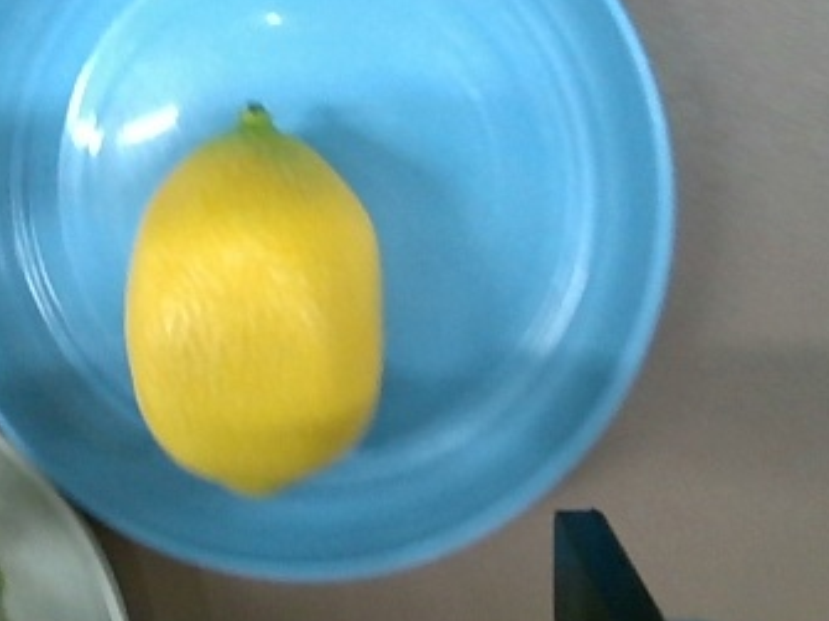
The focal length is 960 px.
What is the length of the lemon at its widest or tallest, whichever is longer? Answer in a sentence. The span of the lemon along its longest direction is 9.2 centimetres.
